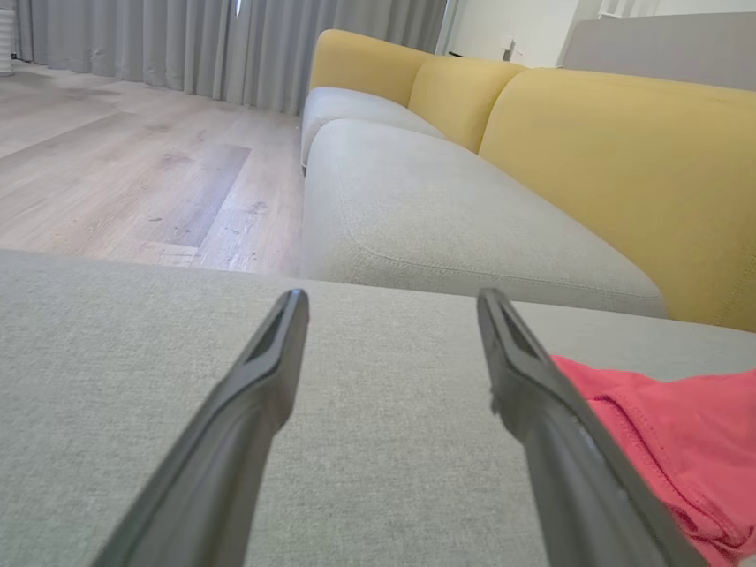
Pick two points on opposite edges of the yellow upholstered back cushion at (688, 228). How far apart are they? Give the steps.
Actual span: about 41.4 cm
Endpoints: (669, 309), (721, 88)
Span in pixels = sqrt((721 - 669)^2 + (309 - 88)^2) = 227 px
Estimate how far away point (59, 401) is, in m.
0.200
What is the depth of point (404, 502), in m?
0.192
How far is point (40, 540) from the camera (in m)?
0.146
